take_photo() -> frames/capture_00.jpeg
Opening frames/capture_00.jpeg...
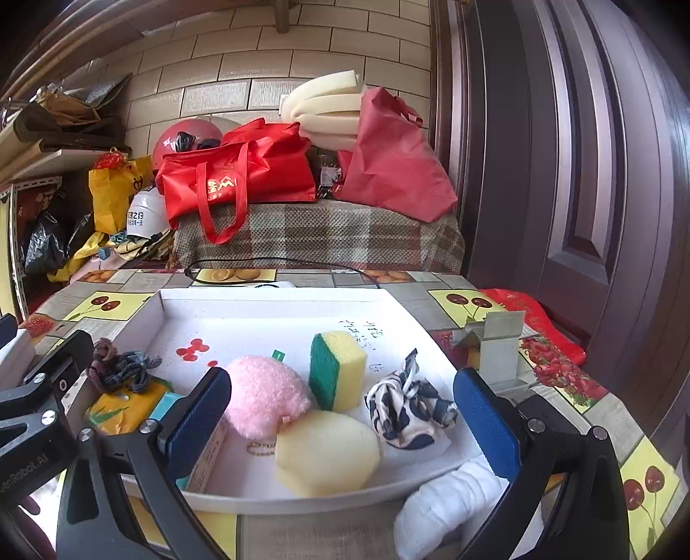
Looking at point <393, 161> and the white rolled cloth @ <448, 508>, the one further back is point <393, 161>.
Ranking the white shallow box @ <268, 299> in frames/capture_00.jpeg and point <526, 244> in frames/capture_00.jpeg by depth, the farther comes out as point <526, 244> in frames/capture_00.jpeg.
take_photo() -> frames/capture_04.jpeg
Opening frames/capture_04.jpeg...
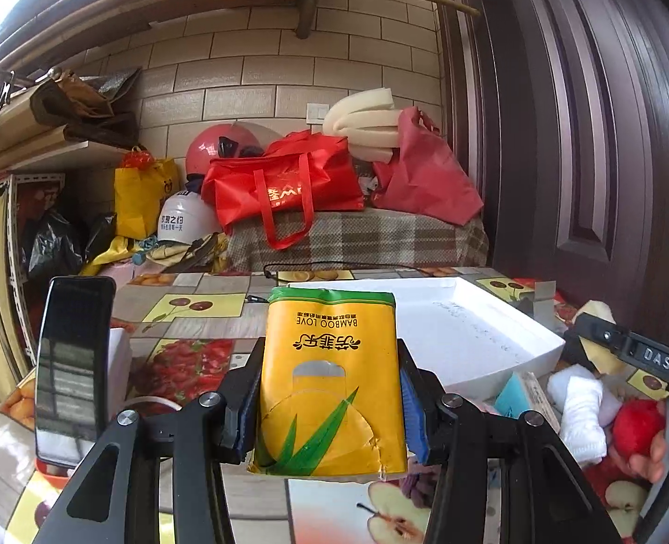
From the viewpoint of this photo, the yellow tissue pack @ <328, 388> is 87 mm away.
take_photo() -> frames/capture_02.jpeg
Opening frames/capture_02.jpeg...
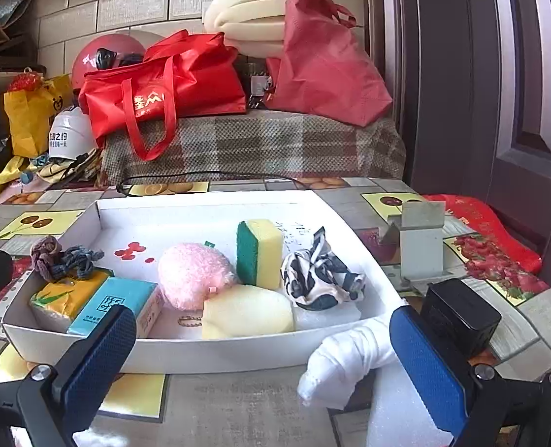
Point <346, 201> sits 483 mm from the camera.
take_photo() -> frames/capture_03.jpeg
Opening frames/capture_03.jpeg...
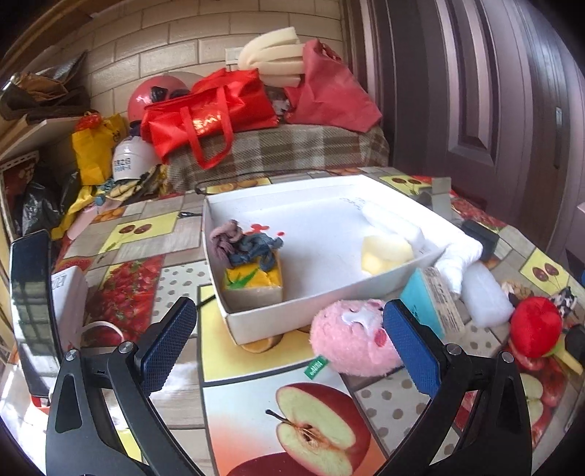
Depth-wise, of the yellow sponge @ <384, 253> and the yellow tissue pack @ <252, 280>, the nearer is the yellow tissue pack.
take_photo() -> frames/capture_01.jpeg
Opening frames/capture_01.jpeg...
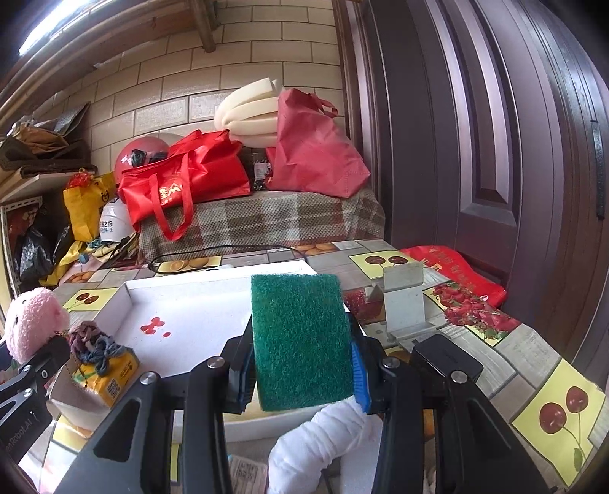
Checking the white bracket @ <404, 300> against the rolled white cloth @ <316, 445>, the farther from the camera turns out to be the white bracket.
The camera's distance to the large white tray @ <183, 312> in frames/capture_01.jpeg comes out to 294 mm.
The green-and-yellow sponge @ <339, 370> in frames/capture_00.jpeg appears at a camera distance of 176 mm.
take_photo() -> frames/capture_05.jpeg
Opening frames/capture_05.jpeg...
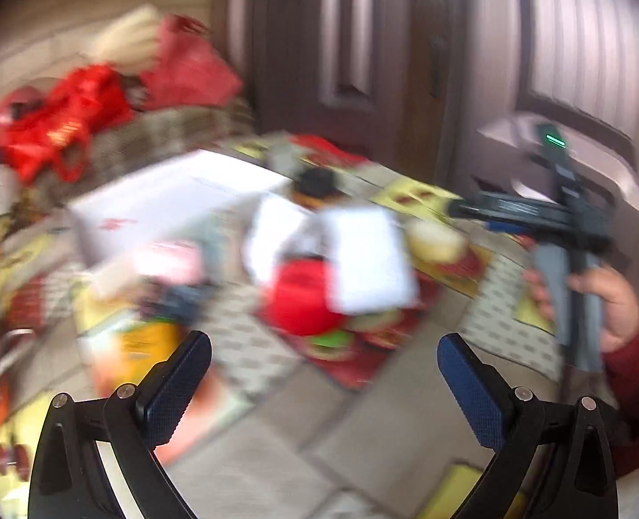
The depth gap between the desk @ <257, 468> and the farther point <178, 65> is 422 mm.
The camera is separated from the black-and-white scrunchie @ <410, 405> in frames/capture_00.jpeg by 145 mm.
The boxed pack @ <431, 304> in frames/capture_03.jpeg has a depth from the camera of 133 mm.
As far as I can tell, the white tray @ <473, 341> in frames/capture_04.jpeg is 338 mm from the camera.
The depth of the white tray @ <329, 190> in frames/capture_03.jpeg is 405 mm.
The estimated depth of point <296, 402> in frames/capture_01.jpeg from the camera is 76 mm.
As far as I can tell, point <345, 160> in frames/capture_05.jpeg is 539 mm from the camera.
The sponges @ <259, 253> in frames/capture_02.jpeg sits 245 mm from the camera.
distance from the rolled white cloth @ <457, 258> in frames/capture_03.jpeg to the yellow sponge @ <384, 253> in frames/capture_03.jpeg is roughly 81 mm
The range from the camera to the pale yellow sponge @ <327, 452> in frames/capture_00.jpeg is 141 mm.
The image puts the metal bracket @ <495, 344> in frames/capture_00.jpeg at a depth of 237 mm.
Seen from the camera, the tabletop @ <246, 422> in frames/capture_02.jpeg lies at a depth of 153 mm.
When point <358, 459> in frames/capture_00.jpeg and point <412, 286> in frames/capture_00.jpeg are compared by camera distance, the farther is point <412, 286> in frames/capture_00.jpeg.
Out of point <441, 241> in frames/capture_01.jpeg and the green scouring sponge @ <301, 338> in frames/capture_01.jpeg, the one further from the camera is point <441, 241> in frames/capture_01.jpeg.
